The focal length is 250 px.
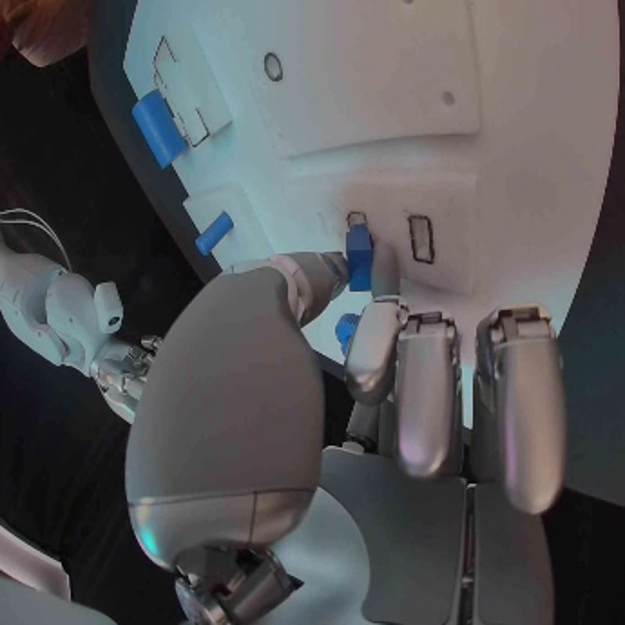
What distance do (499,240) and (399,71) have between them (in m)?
0.071

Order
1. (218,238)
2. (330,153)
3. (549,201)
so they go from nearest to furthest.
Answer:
1. (549,201)
2. (330,153)
3. (218,238)

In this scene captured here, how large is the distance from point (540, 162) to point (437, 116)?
0.134ft

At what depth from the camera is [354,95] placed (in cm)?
8.5

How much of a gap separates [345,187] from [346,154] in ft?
0.045

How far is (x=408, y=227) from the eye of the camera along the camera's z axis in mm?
111

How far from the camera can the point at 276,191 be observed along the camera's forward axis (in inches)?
6.83

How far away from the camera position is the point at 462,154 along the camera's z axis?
0.077 metres

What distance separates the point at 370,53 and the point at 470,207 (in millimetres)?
62

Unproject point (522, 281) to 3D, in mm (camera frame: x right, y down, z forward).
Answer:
(98, -12, 89)

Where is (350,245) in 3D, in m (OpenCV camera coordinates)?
(0.020, -0.029, 0.128)

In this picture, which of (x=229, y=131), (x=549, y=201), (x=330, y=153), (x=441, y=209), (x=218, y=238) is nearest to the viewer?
(x=549, y=201)

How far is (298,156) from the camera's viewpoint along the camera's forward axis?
5.40 inches

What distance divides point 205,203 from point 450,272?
9.34 inches

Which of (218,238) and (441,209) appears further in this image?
(218,238)

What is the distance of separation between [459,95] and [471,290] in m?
0.078

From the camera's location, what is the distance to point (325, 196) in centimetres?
13.6

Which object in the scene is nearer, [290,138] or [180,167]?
[290,138]

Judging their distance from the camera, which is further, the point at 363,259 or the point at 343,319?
the point at 343,319

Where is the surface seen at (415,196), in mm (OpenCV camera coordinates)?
(45, -41, 98)

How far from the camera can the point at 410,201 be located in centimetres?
10.2

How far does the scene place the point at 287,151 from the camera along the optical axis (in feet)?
0.426

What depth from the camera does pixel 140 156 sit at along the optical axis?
0.345 metres
